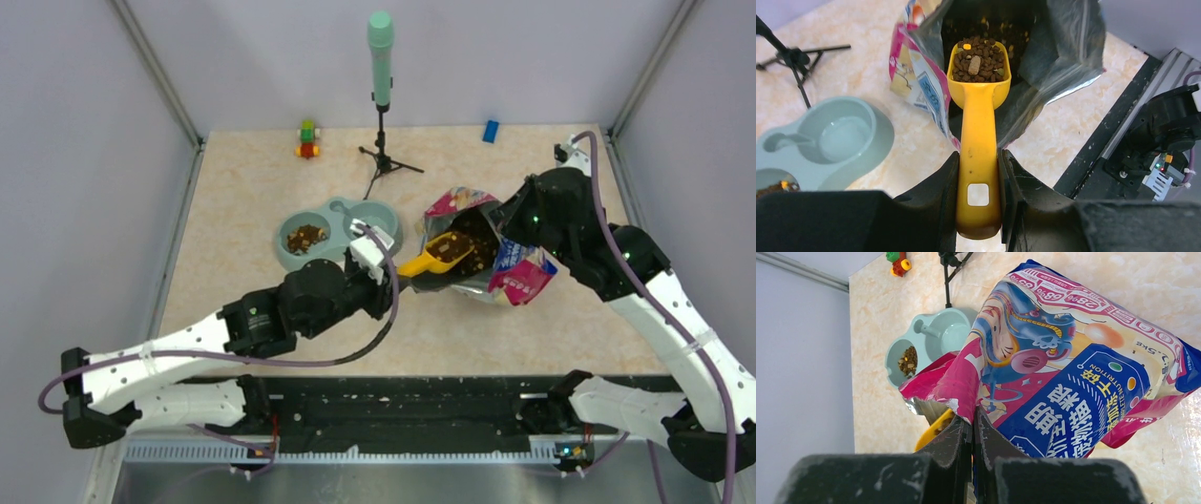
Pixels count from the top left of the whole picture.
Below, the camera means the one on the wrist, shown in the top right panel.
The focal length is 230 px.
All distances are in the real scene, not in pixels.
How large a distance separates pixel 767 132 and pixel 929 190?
1.463 ft

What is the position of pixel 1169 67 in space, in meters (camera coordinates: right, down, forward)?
(0.464, -0.144, 0.554)

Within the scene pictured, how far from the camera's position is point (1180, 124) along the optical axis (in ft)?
1.068

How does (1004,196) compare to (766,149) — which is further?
(766,149)

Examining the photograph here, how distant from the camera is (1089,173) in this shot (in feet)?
1.423

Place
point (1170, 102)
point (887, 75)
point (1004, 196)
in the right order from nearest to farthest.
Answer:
point (1004, 196) → point (1170, 102) → point (887, 75)

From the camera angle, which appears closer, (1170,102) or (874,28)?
(1170,102)

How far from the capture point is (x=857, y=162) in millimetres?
375

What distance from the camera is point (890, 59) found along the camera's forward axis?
38.9 cm

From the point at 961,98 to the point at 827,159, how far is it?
343mm

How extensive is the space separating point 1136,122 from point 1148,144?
0.278 ft

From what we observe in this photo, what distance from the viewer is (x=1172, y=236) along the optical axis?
0.101 feet

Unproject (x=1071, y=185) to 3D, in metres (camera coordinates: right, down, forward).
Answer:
(0.169, 0.113, 0.427)

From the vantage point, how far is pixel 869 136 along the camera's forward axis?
42.3 centimetres

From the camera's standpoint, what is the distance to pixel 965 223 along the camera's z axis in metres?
0.103

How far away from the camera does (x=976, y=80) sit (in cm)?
21.0

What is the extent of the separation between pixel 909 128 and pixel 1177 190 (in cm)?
52.8

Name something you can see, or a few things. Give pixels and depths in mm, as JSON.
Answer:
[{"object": "yellow scoop", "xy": [978, 126], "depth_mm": 145}]
